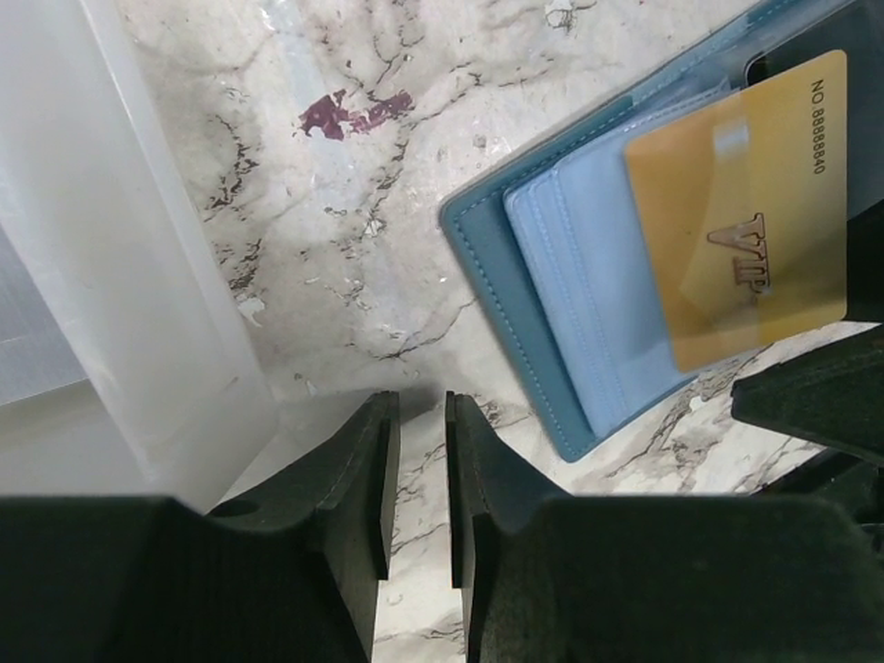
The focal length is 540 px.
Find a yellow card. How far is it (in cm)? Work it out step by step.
Position in the image: (741, 183)
Endpoints: (645, 240), (846, 189)
Apparent size = √((846 - 645)² + (240 - 189)²) = 207 px
Actual size ≈ 5.5 cm
Distance = focal length × actual size / apparent size = 540 × 5.5 / 207 = 14.3 cm
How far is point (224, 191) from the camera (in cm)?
11.6
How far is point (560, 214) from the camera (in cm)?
14.1
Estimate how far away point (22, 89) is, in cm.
9.5
